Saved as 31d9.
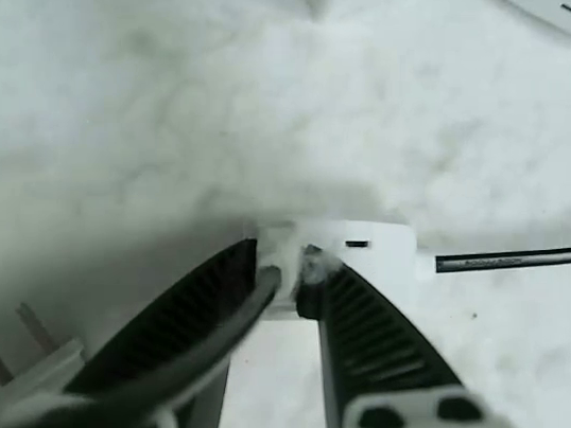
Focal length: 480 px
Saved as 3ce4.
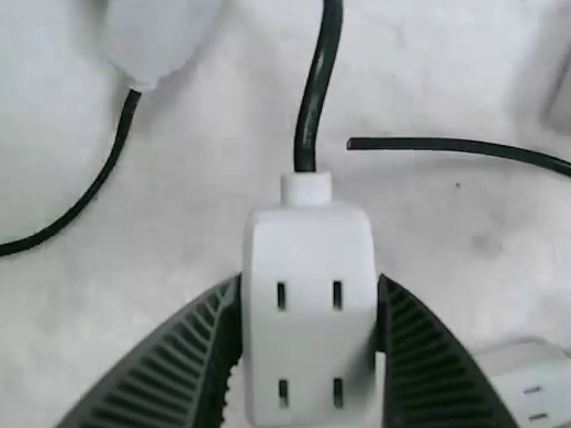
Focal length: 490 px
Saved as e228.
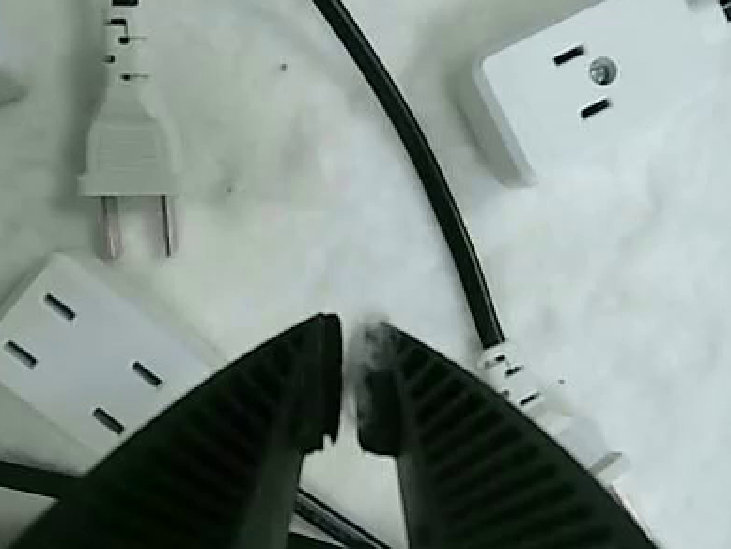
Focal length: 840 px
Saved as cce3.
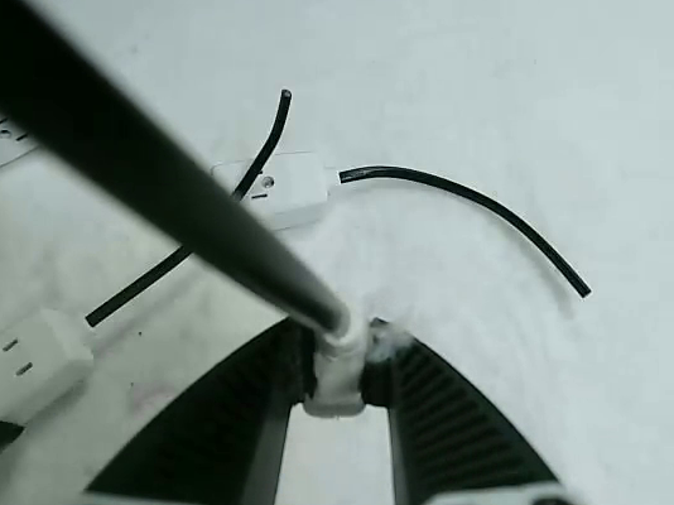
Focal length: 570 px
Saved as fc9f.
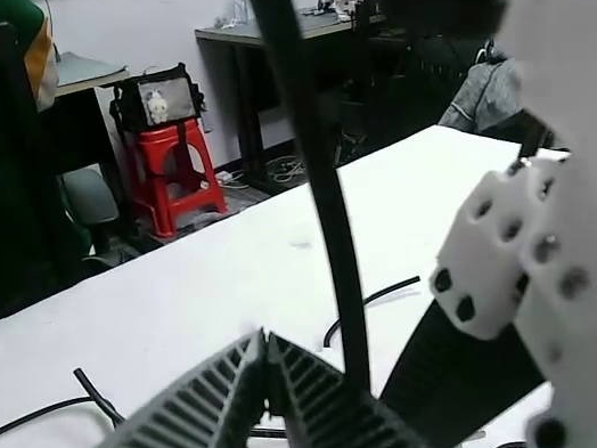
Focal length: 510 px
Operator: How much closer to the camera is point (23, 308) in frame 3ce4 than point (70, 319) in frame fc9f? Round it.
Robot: 26 centimetres
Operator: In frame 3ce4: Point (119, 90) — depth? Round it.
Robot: 18 centimetres
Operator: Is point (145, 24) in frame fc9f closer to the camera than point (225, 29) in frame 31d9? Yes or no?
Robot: No
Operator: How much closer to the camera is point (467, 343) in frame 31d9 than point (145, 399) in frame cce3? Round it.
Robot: 9 centimetres
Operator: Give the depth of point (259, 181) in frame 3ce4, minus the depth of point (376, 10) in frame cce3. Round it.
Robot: -13 centimetres
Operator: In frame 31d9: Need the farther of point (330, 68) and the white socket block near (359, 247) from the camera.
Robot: Point (330, 68)
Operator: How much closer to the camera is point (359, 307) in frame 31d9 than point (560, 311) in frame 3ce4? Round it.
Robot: 9 centimetres
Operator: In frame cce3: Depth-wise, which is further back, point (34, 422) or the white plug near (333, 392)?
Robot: Point (34, 422)
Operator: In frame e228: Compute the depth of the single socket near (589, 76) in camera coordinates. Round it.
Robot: 17 centimetres
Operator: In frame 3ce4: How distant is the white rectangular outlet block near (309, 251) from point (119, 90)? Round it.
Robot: 11 centimetres
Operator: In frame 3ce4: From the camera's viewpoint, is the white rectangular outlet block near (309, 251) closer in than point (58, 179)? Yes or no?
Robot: Yes
